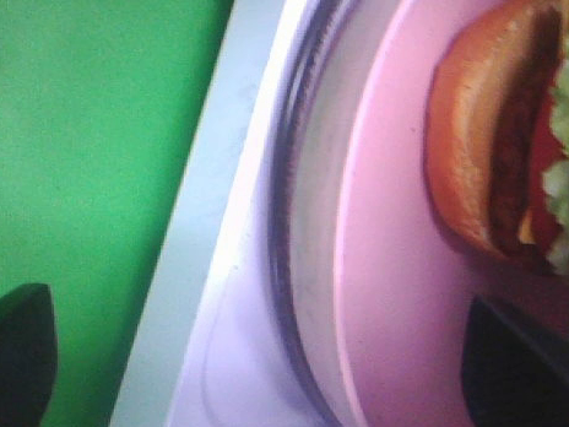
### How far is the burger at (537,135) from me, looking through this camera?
20.0cm

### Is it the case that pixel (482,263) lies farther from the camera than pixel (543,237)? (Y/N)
Y

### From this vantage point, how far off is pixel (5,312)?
9.9cm

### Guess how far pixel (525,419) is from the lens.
10.1cm

